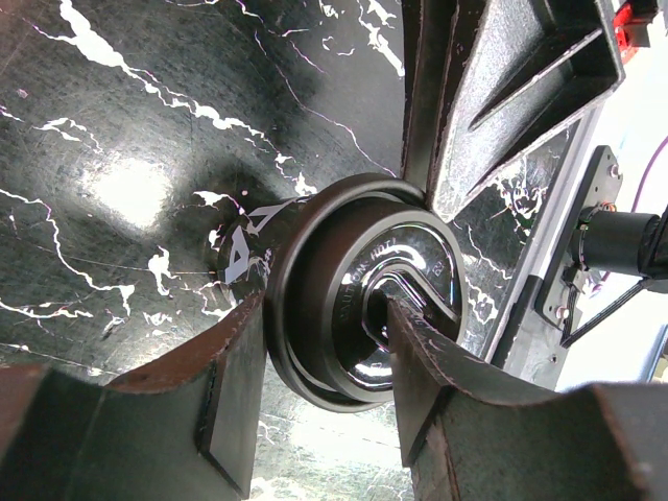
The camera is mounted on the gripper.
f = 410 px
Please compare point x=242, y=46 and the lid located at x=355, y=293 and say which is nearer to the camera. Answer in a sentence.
The lid located at x=355, y=293 is closest.
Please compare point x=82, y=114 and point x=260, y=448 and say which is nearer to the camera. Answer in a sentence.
Point x=82, y=114 is closest.
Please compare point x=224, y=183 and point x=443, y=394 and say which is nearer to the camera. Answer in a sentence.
Point x=443, y=394 is closest.
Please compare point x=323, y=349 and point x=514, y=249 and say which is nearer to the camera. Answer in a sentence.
Point x=323, y=349 is closest.
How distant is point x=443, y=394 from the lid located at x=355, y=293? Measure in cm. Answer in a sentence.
It's about 6.0 cm.
